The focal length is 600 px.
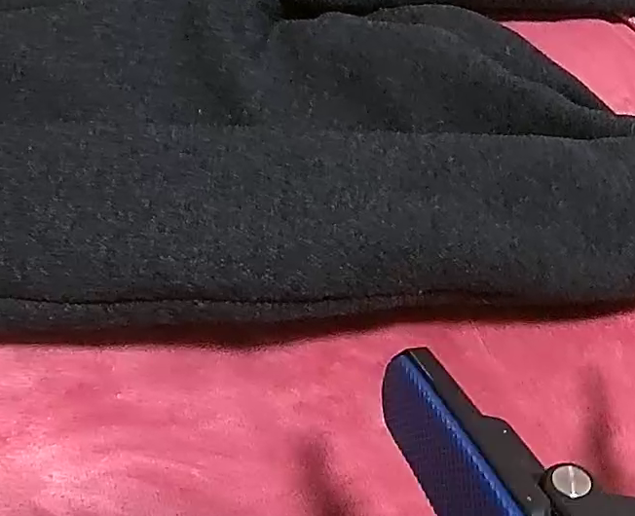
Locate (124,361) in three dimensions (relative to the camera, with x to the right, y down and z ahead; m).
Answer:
(-0.055, 0.031, 0.167)

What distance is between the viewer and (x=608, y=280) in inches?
7.51

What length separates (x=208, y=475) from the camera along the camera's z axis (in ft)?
0.510

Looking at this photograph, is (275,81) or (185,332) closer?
(185,332)

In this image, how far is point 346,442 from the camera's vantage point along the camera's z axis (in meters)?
0.167

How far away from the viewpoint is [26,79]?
0.184m

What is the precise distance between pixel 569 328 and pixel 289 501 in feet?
0.376

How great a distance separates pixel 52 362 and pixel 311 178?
0.093 m

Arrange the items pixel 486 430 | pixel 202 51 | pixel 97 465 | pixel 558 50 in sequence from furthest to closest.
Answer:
1. pixel 558 50
2. pixel 202 51
3. pixel 97 465
4. pixel 486 430

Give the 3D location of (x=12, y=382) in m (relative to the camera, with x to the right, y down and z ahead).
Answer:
(-0.087, 0.039, 0.155)

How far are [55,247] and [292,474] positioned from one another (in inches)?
3.55

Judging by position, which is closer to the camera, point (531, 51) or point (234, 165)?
point (234, 165)

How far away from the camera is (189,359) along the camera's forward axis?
0.171 meters

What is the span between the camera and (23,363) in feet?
0.522

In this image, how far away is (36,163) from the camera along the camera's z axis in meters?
0.149

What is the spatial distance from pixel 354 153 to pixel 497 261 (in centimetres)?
5.5

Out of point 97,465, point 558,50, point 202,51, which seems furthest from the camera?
point 558,50

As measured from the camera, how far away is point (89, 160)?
154 mm

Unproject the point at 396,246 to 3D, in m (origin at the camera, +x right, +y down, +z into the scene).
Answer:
(0.022, -0.003, 0.164)

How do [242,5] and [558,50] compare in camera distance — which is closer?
[242,5]

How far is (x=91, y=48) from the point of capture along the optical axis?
0.197 metres

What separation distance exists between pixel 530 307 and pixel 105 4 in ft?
0.651

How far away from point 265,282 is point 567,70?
206 mm
